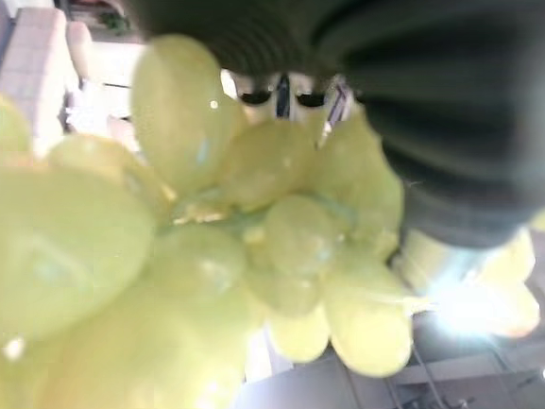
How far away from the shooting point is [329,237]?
80 mm

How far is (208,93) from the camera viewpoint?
72 millimetres

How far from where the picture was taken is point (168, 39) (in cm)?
6.9

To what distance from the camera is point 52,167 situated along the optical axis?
6.4 centimetres

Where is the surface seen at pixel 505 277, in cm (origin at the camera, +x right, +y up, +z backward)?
(7.5, -2.4, -9.2)

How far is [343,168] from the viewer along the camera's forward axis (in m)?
0.089

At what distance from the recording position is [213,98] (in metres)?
0.073

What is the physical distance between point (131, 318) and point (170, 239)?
0.069ft

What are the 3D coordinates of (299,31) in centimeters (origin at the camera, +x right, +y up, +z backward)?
(0.5, 3.3, -6.0)

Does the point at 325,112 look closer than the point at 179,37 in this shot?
No

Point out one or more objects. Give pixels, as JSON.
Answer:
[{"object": "grapes", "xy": [210, 260]}]

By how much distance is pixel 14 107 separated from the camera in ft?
0.273

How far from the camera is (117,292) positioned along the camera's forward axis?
0.068 m

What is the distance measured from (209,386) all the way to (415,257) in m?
0.061

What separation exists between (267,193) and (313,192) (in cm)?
1.5

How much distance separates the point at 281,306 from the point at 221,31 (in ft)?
0.237

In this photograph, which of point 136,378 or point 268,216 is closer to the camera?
point 136,378

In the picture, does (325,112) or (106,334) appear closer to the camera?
(106,334)
